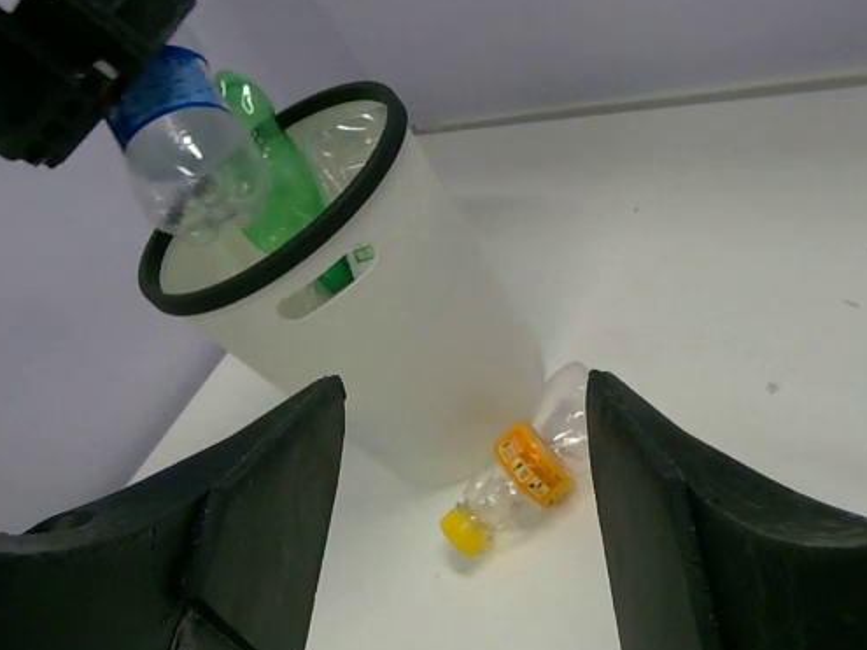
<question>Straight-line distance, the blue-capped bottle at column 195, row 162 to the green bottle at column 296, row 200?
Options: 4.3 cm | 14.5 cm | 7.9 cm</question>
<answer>14.5 cm</answer>
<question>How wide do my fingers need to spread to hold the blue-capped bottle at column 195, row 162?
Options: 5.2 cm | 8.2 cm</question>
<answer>5.2 cm</answer>
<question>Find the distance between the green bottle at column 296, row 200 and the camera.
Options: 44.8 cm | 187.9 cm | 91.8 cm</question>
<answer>44.8 cm</answer>
